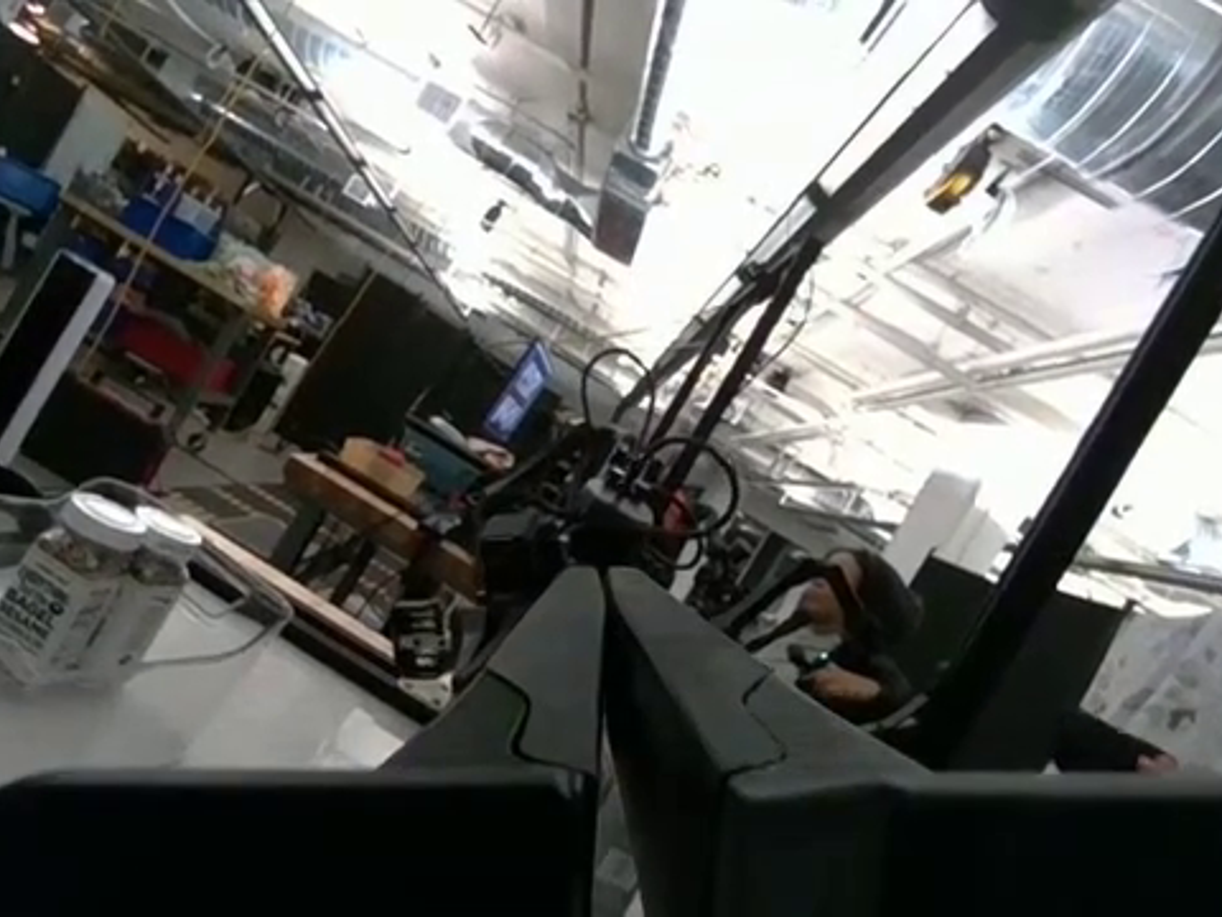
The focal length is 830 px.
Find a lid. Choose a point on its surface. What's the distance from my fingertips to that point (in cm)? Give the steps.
Where the fingertips would meet: at (609, 610), depth ≈ 11.0 cm
Lid: at (95, 518), depth ≈ 47.4 cm
Ahead = object depth - fingertip depth = 47.4 - 11.0 = 36.4 cm
Right of the fingertips ≈ -26.3 cm
Down from the fingertips ≈ 1.1 cm
Total distance = √(ahead² + right² + down²) = √(36.4² + (-26.3)² + 1.1²) = 44.9 cm
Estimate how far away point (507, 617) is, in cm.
57.0
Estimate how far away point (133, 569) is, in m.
0.498
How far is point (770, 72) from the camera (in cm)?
295.6
